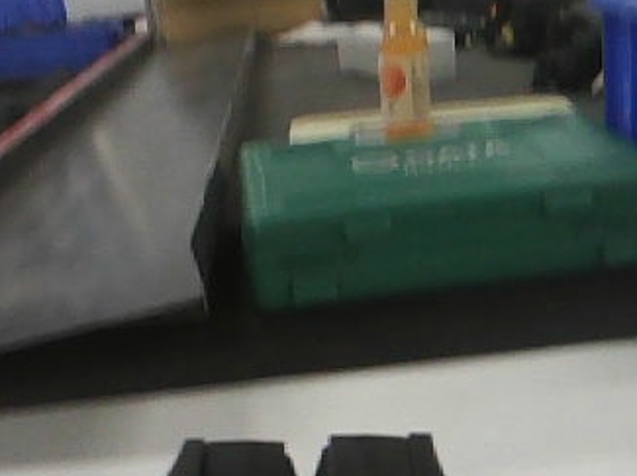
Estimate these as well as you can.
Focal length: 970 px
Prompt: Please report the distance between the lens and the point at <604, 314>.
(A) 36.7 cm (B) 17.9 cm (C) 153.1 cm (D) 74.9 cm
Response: D

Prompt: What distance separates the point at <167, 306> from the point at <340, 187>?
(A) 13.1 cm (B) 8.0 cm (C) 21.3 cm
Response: C

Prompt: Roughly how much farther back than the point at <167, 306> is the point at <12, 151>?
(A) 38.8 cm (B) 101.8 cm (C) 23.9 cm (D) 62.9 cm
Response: D

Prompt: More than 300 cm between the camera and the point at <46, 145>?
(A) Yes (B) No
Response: B

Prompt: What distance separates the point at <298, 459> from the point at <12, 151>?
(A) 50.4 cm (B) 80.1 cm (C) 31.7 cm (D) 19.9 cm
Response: B

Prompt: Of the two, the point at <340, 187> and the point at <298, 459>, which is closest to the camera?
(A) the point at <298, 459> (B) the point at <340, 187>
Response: A

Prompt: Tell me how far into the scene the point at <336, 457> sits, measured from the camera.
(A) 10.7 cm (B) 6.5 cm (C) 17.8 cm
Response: A

